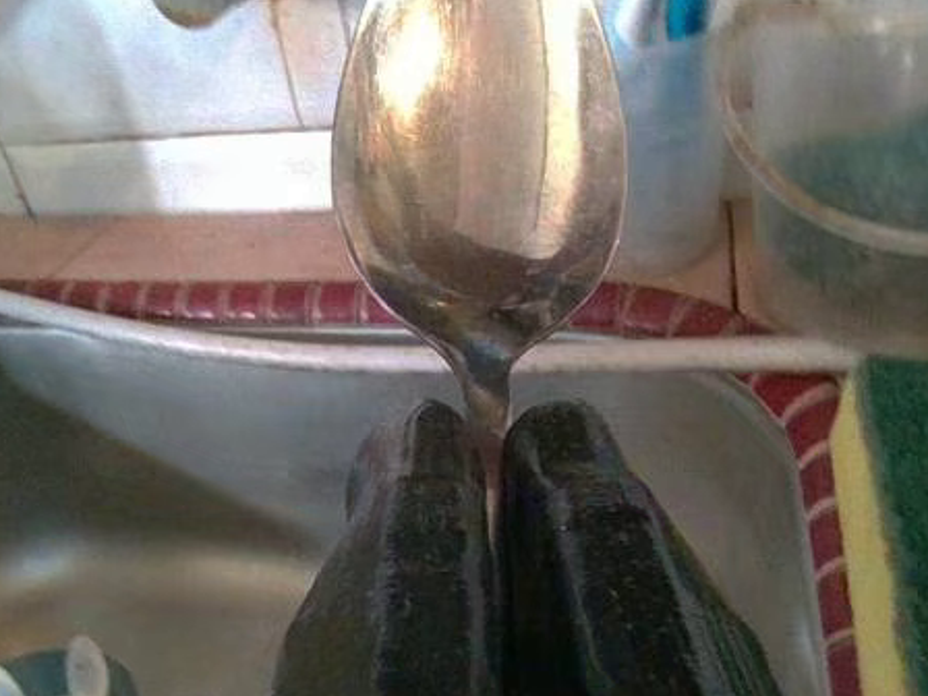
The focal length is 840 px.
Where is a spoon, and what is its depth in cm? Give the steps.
Position in the image: (477, 135)
Edge pixels: (336, 209), (622, 209)
Size in the image = 622 - 336 = 286 px
True size ~ 4.0 cm
Depth = focal length * true size / size in the image = 840 * 4.0 / 286 = 11.7 cm
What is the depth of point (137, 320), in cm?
33.8
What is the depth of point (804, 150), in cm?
21.4
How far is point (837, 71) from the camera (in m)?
0.202
